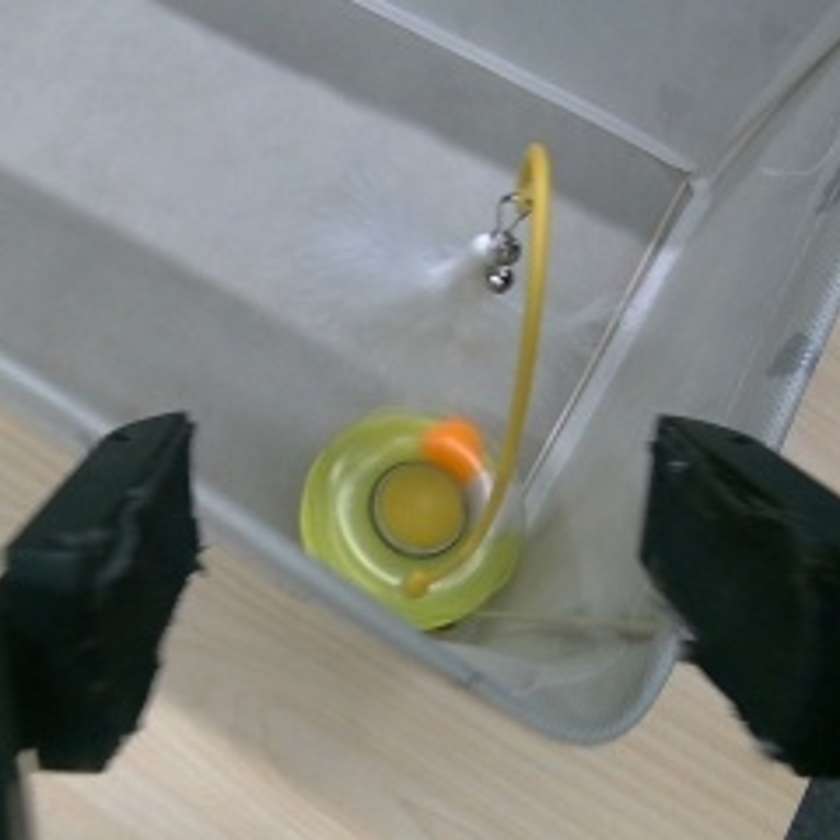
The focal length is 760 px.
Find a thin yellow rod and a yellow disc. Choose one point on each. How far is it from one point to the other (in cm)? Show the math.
Thin yellow rod: pixel (421, 579), depth ≈ 29.2 cm
Yellow disc: pixel (418, 505), depth ≈ 29.9 cm
Difference in the image plane ≈ 2.7 cm
Depth difference = 29.9 - 29.2 = 0.7 cm
Total distance = √(difference in the image plane² + depth difference²) = √(2.7² + 0.7²) = 2.8 cm
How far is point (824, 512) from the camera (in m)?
0.073
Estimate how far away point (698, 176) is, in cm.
37.5
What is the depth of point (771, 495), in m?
0.077
